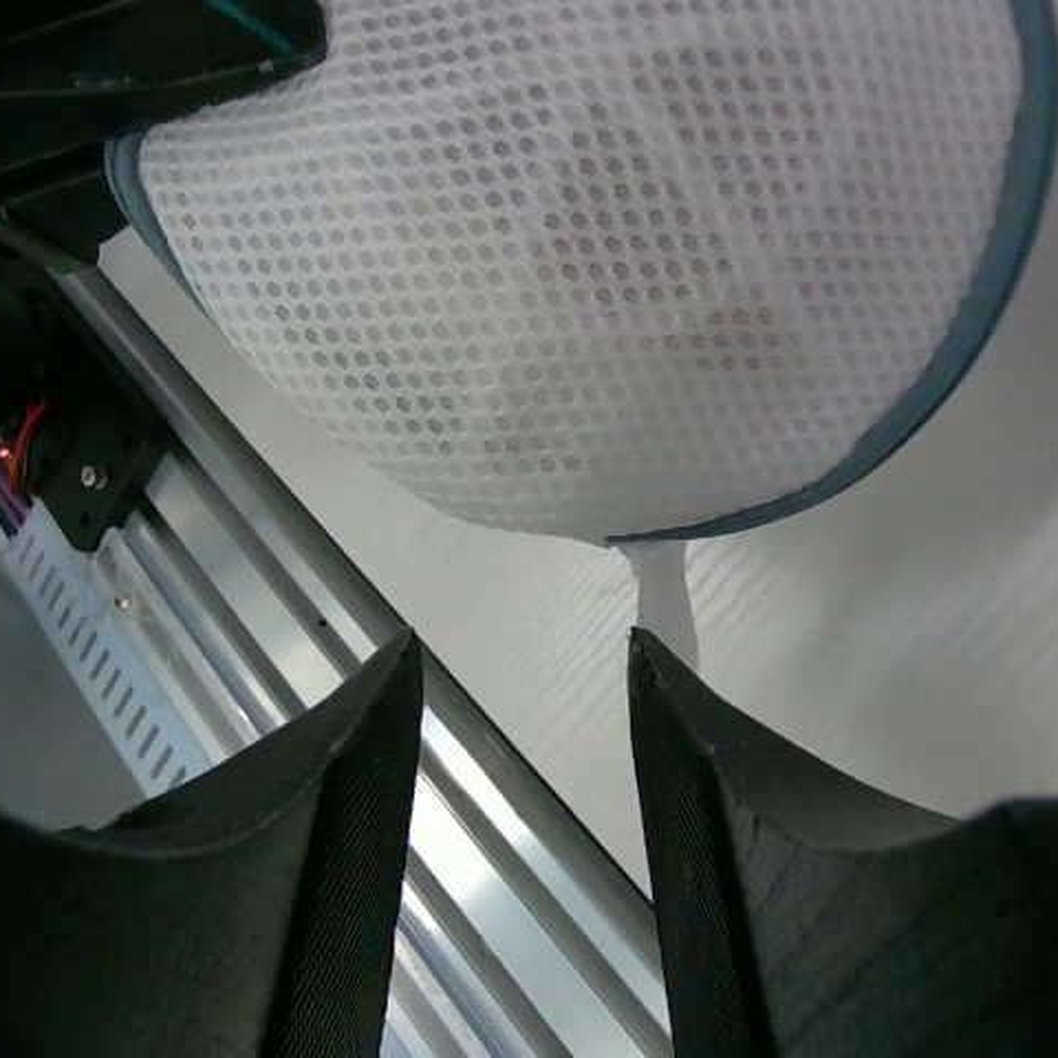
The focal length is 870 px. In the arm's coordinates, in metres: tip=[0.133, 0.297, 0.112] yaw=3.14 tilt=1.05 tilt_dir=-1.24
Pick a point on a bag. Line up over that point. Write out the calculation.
Bag: at (602, 245)
Spot straight below the gripper: (708, 637)
Offset right in the image ≈ 0.022 m (measured parallel to the ground, though from here the point appears left of the landing spot)
Offset up in the image ≈ 0.064 m
Image right, in the arm's axes = (cos(yaw), sin(yaw)) = (cos(3.14), sin(3.14)) = (-1.000, 0.002)
Image up, in the arm's axes = (-sin(yaw), cos(yaw)) = (-0.002, -1.000)
Move = offset right × image right + offset up × image up = 0.022 × (-1.000, 0.002) + 0.064 × (-0.002, -1.000) = (-0.022, -0.064) m
Goal = tip + move = (0.133, 0.297) + (-0.022, -0.064) = (0.111, 0.233) m
Length of the move = √((-0.022)² + (-0.064)²) = 0.068 m
Lined up already (within 0.02 m)? 0.068 ≥ 0.02, so no
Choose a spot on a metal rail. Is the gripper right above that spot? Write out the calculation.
Metal rail: at (230, 596)
Spot straight below the gripper: (708, 637)
Offset right in the image ≈ -0.188 m
Offset up in the image ≈ 0.015 m
Image right, in the arm's axes = (cos(yaw), sin(yaw)) = (cos(3.14), sin(3.14)) = (-1.000, 0.002)
Image up, in the arm's axes = (-sin(yaw), cos(yaw)) = (-0.002, -1.000)
Move = offset right × image right + offset up × image up = -0.188 × (-1.000, 0.002) + 0.015 × (-0.002, -1.000) = (0.188, -0.015) m
Goal = tip + move = (0.133, 0.297) + (0.188, -0.015) = (0.321, 0.282) m
Length of the move = √(0.188² + (-0.015)²) = 0.189 m
Lined up (within 0.02 m)? 0.189 ≥ 0.02, so no
